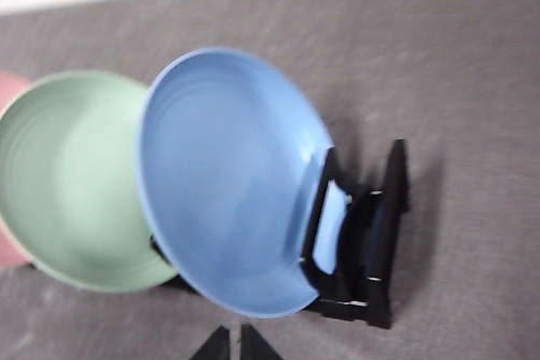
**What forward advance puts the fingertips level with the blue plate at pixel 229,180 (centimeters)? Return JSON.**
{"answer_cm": 24.8}

